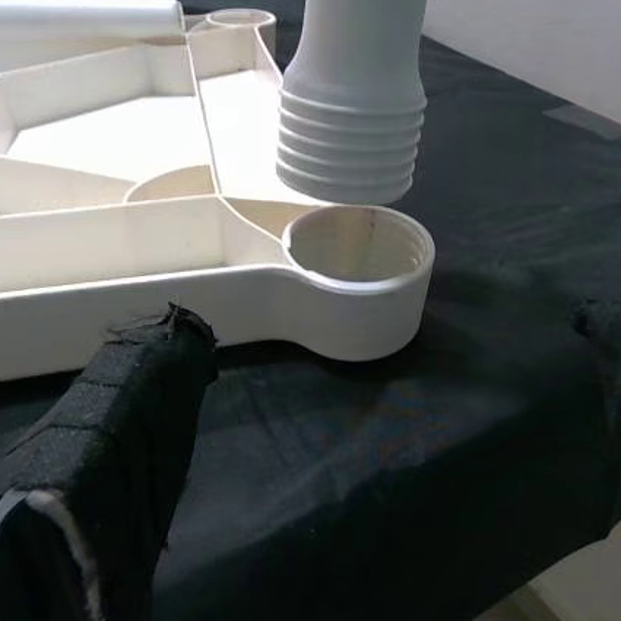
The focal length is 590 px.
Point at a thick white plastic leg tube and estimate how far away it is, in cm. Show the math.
Location: (352, 101)
Edges: (296, 53), (417, 63)
Apparent span = sqrt((417 - 296)**2 + (63 - 53)**2) = 121 px
Physical span ~ 3.6 cm
Distance = focal length * physical span / apparent span = 590 * 3.6 / 121 = 17.6 cm
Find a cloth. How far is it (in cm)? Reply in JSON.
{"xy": [405, 485], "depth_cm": 17.2}
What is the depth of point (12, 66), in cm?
36.9
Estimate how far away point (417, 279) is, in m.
0.20
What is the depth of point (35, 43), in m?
0.37
